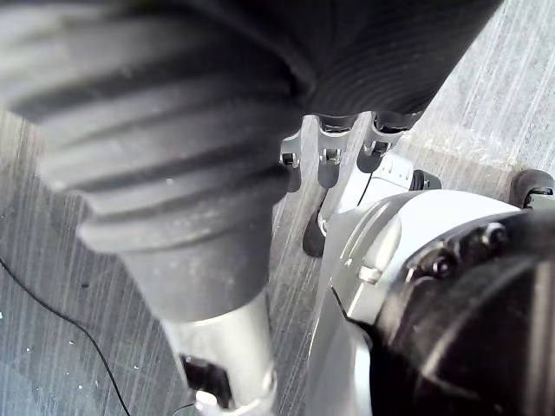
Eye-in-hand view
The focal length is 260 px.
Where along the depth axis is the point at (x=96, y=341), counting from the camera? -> That's 83.2 cm.
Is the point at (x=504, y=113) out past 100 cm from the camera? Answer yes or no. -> no
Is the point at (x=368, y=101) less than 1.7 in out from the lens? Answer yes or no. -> no
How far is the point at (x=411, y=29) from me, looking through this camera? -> It's 6.3 cm away.
